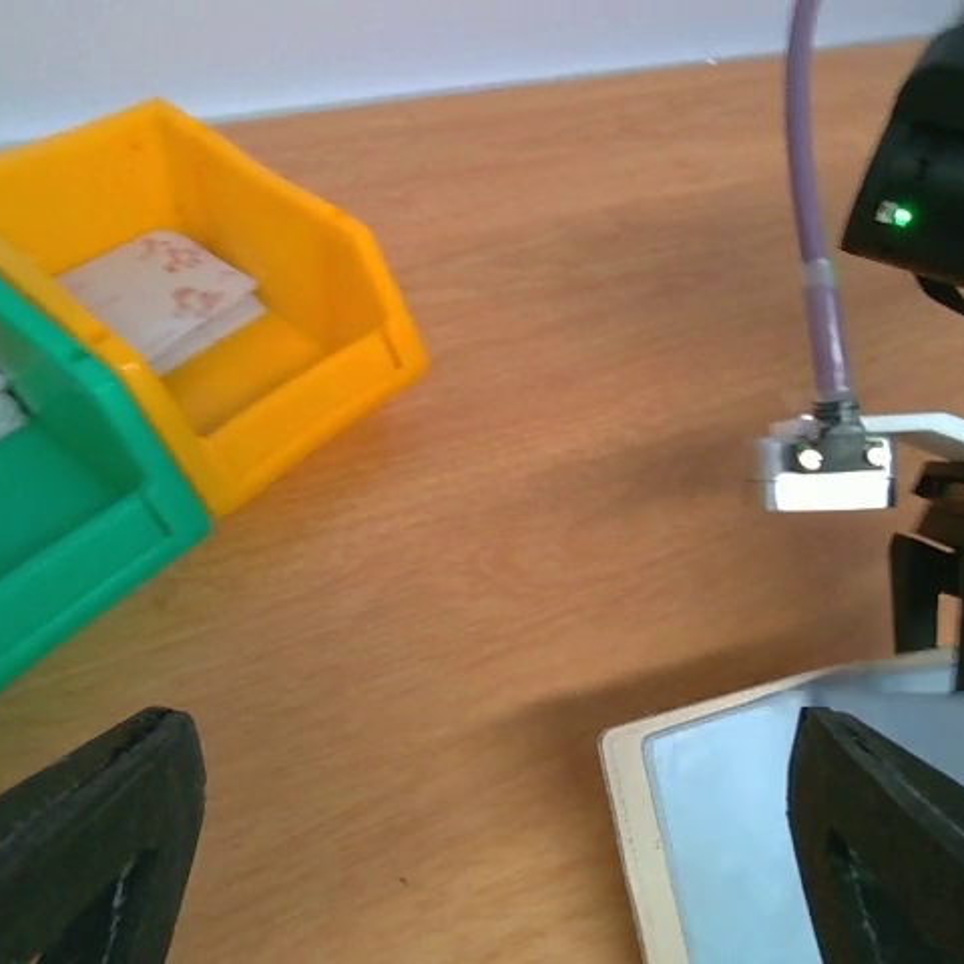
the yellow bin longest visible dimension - 18.1cm.
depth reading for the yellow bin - 34.5cm.
